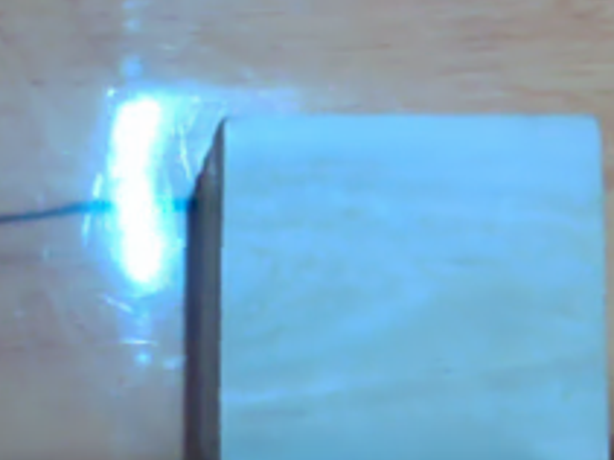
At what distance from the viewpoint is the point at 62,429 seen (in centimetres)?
25.6

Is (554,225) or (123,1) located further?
(123,1)

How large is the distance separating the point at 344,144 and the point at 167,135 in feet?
0.21

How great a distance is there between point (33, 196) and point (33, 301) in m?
0.02

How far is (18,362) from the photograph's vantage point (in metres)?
0.26

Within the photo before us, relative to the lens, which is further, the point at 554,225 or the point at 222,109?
the point at 222,109

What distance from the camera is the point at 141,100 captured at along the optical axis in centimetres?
26.4

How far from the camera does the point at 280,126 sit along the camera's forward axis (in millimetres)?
209

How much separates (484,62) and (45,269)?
99 mm

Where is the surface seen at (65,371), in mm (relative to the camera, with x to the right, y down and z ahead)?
(-48, 28, 257)

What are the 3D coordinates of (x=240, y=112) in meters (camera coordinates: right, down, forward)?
(-0.014, -0.024, 0.267)

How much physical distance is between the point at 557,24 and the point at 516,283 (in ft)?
0.28

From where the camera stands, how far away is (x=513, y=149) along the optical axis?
21.3cm

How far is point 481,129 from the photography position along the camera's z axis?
8.38 inches

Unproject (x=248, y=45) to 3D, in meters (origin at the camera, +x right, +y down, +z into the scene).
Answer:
(-0.012, -0.038, 0.269)

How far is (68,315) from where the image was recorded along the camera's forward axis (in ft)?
0.85

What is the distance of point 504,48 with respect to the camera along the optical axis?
276 millimetres

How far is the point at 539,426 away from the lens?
211 mm

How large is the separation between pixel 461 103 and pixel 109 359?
8.9 cm

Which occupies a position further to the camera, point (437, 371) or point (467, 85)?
point (467, 85)

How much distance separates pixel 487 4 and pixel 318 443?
11.2cm
